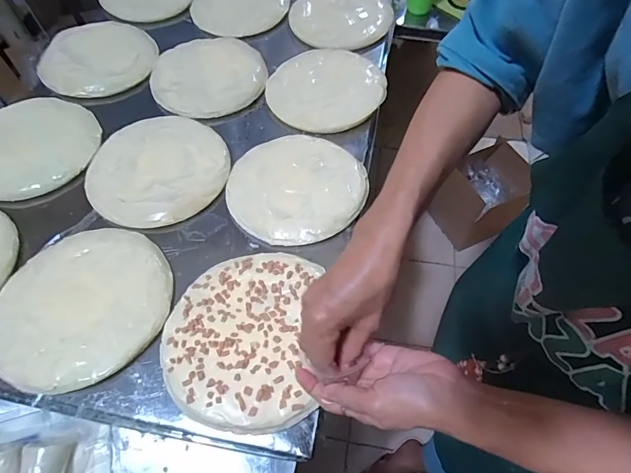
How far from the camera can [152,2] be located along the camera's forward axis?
800 millimetres

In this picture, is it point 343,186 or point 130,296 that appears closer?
point 130,296

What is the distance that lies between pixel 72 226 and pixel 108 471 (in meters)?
0.313

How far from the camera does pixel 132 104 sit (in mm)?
664

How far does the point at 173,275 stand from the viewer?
480 millimetres

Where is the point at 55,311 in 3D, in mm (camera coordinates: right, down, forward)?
(-302, 87, 442)

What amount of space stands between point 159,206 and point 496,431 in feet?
1.533

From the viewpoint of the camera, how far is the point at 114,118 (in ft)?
2.086

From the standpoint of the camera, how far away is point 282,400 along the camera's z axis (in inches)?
15.21

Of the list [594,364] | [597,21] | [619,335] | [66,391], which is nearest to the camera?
[597,21]

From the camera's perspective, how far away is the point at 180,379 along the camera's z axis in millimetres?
396

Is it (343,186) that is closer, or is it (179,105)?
(343,186)

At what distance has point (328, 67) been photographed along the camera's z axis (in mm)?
683

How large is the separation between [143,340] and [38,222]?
0.260 m

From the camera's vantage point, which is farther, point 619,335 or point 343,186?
point 343,186

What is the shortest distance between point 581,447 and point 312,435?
0.759 ft

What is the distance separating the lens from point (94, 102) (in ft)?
2.193

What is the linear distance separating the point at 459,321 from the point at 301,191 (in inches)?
12.98

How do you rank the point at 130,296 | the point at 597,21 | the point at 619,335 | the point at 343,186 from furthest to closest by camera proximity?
the point at 343,186 > the point at 130,296 > the point at 619,335 > the point at 597,21

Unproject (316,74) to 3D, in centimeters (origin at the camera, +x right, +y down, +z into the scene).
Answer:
(0.3, -28.6, 67.3)

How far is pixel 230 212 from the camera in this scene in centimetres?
53.1

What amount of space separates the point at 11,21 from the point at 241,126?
190.7 cm

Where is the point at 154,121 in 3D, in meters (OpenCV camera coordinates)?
(-0.261, -0.186, 0.616)
